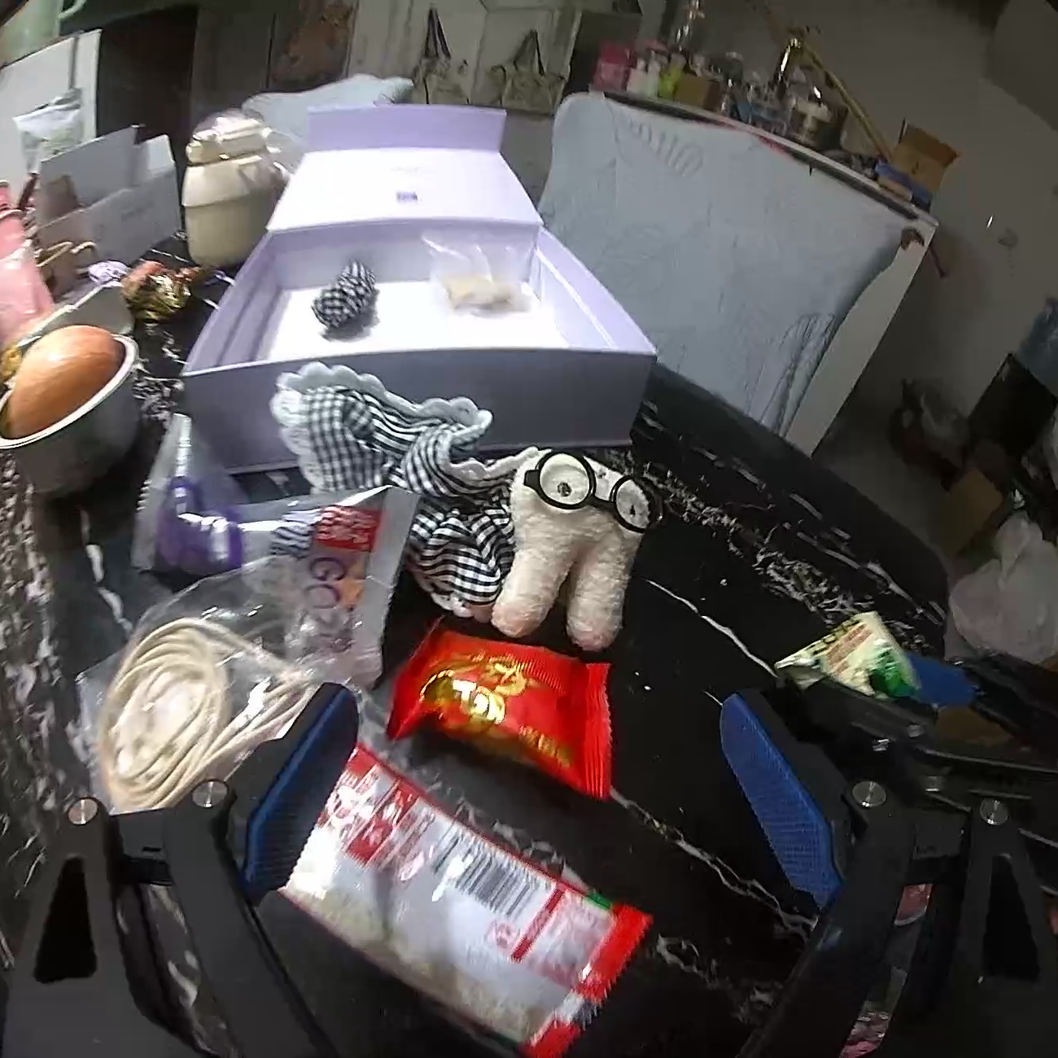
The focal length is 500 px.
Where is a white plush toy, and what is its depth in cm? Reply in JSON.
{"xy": [574, 509], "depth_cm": 15.3}
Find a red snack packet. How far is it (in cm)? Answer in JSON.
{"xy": [529, 703], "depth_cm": 13.5}
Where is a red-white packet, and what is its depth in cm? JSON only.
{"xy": [497, 938], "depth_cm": 10.9}
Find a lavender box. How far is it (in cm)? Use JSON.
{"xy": [384, 177], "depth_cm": 35.1}
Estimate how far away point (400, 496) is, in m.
0.155
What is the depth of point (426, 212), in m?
0.321
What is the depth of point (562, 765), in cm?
12.7
